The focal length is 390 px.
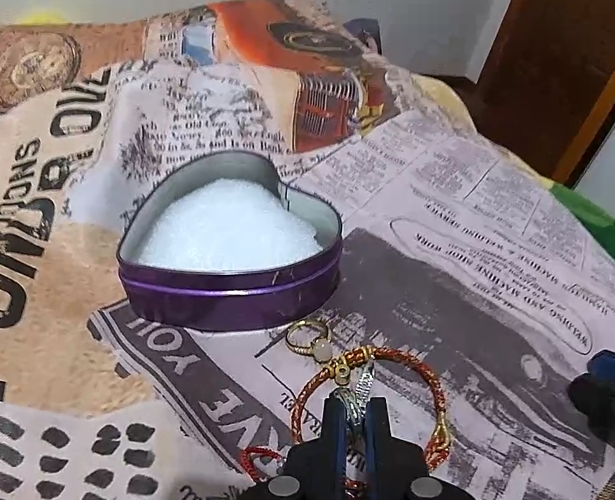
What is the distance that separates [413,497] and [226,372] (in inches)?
3.97

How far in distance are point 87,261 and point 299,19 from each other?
0.601m

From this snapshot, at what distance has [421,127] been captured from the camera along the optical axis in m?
0.316

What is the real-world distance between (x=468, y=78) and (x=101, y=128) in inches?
87.94

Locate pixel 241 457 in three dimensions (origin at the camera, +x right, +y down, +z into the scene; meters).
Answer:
(-0.025, 0.070, 0.121)

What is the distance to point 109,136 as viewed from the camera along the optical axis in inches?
8.97

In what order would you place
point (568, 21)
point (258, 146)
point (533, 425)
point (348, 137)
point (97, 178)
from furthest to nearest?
point (568, 21) → point (348, 137) → point (258, 146) → point (97, 178) → point (533, 425)

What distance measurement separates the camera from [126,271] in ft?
0.496

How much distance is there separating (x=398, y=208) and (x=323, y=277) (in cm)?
9.0

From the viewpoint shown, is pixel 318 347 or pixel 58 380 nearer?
pixel 58 380

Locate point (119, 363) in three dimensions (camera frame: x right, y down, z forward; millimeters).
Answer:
(-79, 43, 144)

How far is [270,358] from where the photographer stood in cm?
15.8

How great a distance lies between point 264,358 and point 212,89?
0.751 ft

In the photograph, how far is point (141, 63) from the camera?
0.295 m

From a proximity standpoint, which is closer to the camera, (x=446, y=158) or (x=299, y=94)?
(x=446, y=158)

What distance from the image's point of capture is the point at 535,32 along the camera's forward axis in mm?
1490

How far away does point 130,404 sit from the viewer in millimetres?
125

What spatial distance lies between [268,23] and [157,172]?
479mm

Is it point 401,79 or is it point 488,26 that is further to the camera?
point 488,26

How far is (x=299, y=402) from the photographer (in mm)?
140

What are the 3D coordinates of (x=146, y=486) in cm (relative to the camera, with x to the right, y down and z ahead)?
(-5.1, 6.7, 9.4)

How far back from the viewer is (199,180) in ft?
0.690

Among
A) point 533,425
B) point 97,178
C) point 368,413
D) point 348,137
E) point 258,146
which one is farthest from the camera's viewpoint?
point 348,137
